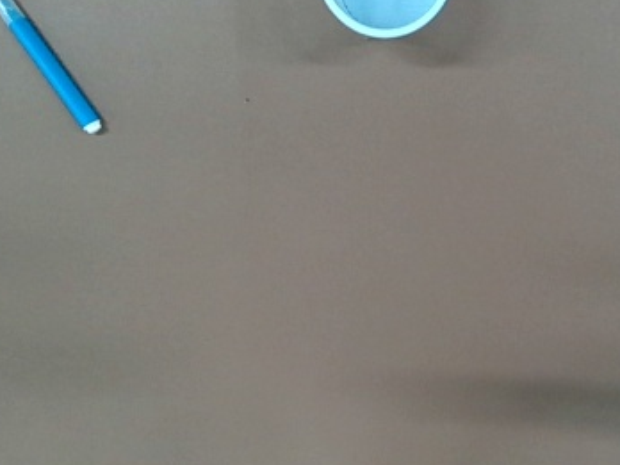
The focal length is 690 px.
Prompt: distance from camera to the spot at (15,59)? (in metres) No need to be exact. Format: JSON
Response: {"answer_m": 0.61}

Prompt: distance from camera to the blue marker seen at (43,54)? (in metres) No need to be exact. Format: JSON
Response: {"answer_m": 0.59}

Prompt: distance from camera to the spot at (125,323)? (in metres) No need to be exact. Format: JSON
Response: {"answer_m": 0.65}

